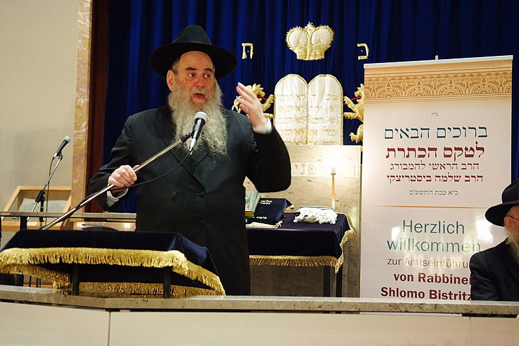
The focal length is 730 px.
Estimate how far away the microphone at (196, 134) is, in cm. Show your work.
Edges: (206, 114), (188, 152)
Physical size parallel to the image plane ≈ 14.9 cm
Apparent size = √((206 − 188)² + (152 − 114)²) = 42 px
Distance = focal length × physical size ÷ apparent size = 730 × 14.9 ÷ 42 = 259.0 cm
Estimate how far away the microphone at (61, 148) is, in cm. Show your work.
Edges: (68, 136), (55, 158)
Physical size parallel to the image plane ≈ 18.2 cm
Apparent size = √((68 − 55)² + (158 − 136)²) = 26 px
Distance = focal length × physical size ÷ apparent size = 730 × 18.2 ÷ 26 = 511.0 cm
